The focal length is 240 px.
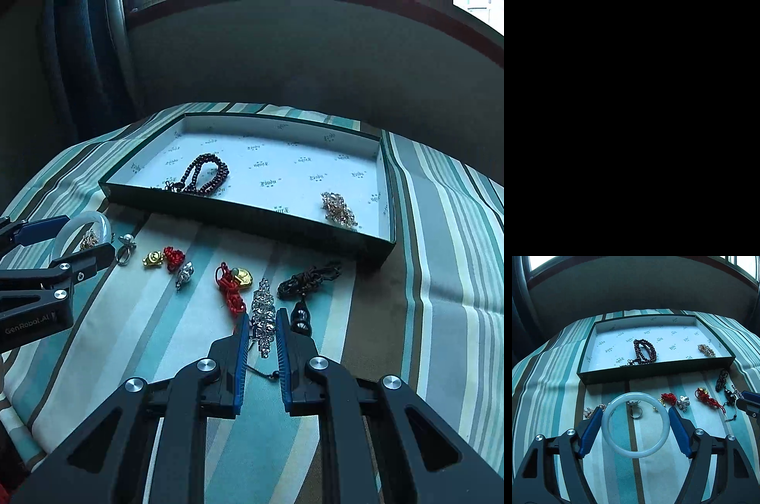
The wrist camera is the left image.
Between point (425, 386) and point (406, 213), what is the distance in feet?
0.63

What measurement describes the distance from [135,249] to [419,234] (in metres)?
0.30

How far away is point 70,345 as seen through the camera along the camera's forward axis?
15.9cm

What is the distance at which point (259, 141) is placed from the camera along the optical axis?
0.34 metres

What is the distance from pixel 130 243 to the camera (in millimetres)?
214

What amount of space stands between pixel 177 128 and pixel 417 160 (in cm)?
44.5

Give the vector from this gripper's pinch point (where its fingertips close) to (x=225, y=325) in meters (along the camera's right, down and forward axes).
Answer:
(-0.027, 0.014, 0.043)

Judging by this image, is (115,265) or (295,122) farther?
(295,122)

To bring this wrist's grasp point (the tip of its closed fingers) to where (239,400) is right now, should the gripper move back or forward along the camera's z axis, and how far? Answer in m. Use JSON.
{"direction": "back", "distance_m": 0.065}

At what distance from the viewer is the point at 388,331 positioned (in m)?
0.15

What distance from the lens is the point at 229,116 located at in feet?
1.13

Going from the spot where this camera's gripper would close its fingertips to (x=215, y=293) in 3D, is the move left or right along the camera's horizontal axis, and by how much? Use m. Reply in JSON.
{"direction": "left", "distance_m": 0.036}

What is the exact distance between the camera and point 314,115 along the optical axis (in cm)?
41.3

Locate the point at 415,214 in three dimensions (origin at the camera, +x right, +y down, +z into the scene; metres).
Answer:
(0.196, -0.046, 0.232)

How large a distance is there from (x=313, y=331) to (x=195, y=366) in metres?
0.11

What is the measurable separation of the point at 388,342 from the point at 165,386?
159 mm

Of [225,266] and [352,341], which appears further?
[225,266]

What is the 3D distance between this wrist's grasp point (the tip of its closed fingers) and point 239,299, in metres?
0.05

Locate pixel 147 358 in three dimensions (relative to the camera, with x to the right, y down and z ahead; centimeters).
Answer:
(-8.1, 8.1, 15.6)

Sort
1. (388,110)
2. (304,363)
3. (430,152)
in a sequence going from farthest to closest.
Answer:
(388,110), (430,152), (304,363)

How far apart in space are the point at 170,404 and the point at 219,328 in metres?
0.12

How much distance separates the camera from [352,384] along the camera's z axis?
0.06m

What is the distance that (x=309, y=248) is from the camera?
20.8cm

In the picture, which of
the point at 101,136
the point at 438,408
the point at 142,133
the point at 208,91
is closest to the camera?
the point at 438,408

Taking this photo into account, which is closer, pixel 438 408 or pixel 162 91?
pixel 438 408

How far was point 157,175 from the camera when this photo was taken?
0.969ft

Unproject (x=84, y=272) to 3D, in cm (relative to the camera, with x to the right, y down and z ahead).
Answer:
(-10.3, 1.1, 11.8)
